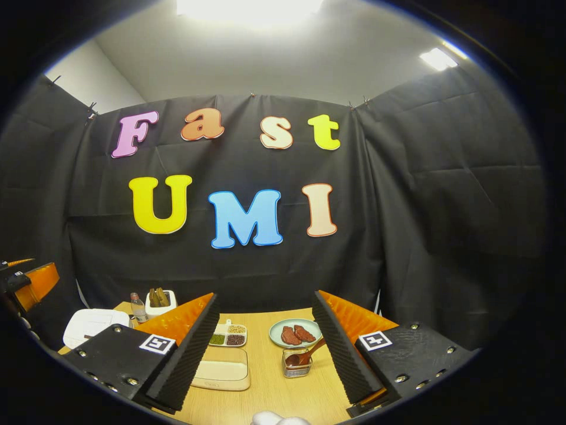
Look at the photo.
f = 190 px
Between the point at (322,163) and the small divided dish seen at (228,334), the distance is 1.083 metres.
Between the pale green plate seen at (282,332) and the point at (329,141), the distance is 1.200 metres.
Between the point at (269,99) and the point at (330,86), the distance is 1.395 metres.
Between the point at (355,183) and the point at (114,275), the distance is 1.508 metres.
